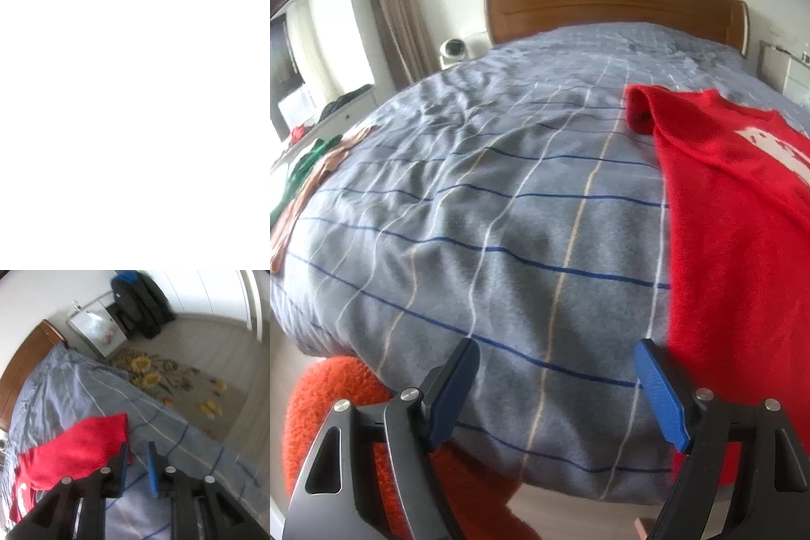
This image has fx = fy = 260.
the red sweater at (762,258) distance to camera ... 113 mm
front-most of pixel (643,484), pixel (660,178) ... pixel (643,484)
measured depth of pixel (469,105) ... 343 mm
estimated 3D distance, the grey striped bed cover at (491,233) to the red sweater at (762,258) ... 170 mm
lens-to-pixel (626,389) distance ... 106 mm
